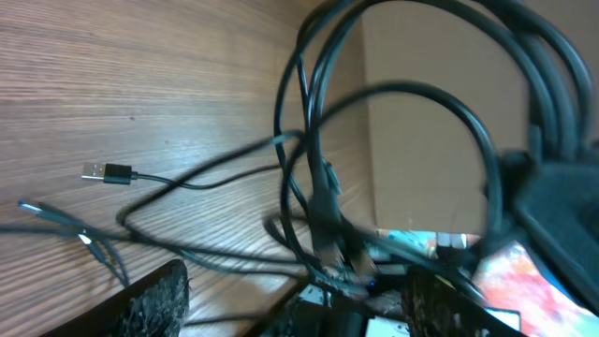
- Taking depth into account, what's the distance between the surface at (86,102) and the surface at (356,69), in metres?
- 0.688 metres
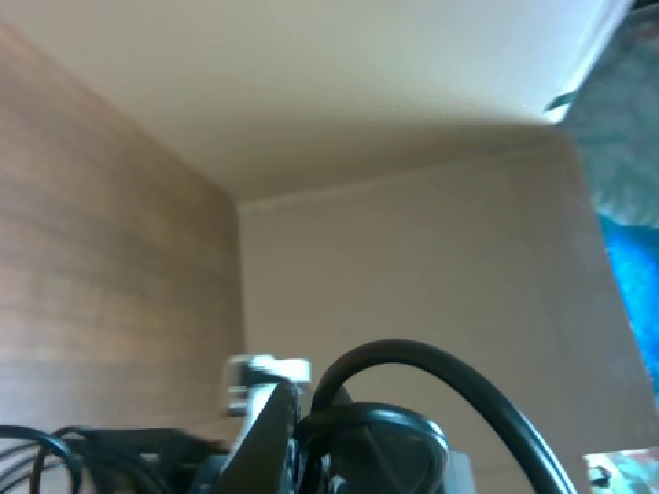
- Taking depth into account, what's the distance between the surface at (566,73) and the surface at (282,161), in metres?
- 0.537 metres
